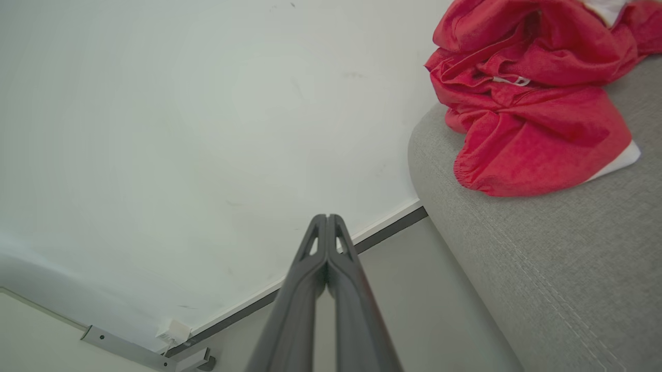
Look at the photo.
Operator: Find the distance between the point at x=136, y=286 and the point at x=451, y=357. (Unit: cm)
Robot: roughly 94 cm
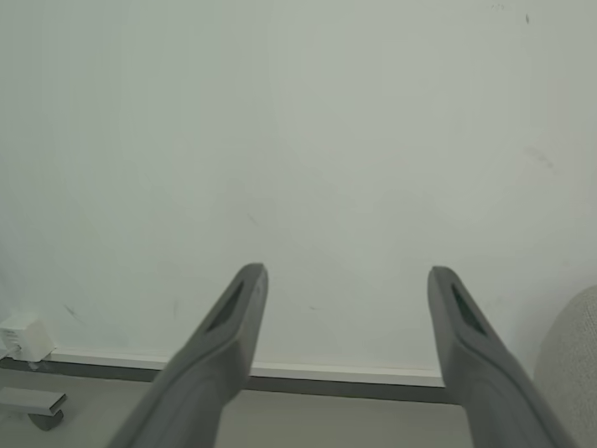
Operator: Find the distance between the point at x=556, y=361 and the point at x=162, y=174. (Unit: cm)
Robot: roughly 61 cm
